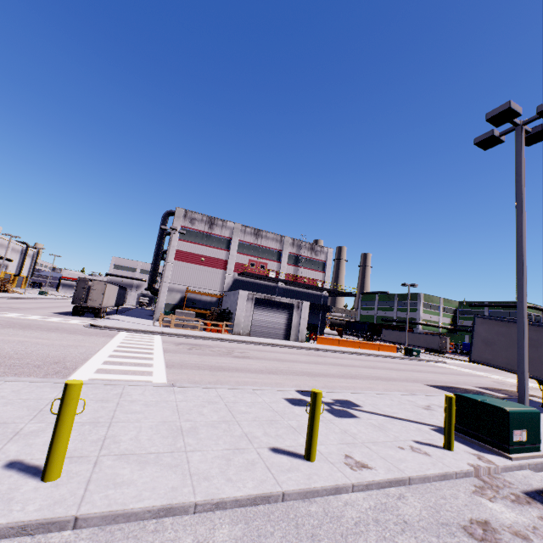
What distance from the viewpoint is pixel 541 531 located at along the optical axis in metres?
4.07

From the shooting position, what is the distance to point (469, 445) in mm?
6781

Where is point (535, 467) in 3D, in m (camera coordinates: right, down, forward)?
(6.14, 4.54, 6.30)

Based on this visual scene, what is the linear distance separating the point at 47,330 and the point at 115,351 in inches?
275

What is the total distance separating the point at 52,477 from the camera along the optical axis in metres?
3.45

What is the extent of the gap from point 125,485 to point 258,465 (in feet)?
6.47

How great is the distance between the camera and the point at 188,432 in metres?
5.32

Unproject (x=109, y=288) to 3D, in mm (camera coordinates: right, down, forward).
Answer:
(-18120, 1950, 30438)

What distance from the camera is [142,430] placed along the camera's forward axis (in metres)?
5.12

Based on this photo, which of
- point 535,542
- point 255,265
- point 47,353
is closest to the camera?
point 535,542

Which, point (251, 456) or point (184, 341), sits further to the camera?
point (184, 341)

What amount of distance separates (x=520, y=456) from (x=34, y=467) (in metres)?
9.48

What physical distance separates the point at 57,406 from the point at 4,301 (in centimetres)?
4001

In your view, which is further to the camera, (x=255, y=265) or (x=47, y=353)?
(x=255, y=265)

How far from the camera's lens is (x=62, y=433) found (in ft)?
11.6

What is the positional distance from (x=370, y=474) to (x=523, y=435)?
4.73 m

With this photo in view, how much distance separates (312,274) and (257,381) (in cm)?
3293

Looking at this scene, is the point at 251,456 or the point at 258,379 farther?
the point at 258,379

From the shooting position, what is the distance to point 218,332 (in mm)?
28844

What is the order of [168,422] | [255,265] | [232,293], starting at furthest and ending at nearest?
[255,265] → [232,293] → [168,422]

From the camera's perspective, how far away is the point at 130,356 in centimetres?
1257

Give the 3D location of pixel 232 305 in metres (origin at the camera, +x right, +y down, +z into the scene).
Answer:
(-4.53, 3.93, 31.84)

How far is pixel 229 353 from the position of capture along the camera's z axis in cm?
1781
